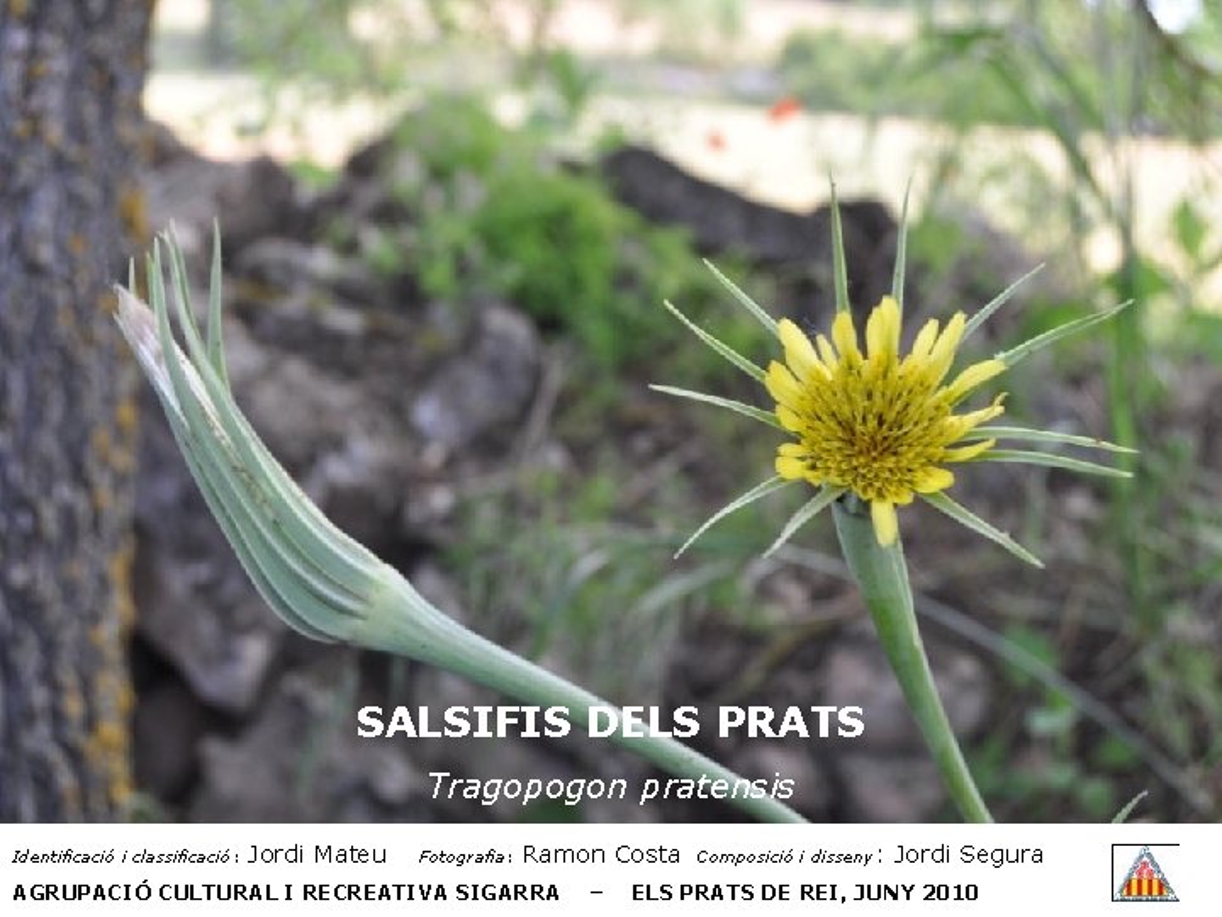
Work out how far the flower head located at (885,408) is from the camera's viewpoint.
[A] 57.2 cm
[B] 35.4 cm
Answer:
B
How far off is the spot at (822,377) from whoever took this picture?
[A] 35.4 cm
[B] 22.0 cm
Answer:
A
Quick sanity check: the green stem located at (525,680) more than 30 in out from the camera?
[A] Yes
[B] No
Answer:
B
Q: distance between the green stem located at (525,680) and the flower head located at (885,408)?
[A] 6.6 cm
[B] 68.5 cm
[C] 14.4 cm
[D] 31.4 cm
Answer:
A
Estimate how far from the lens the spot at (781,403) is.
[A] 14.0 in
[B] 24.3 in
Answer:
A
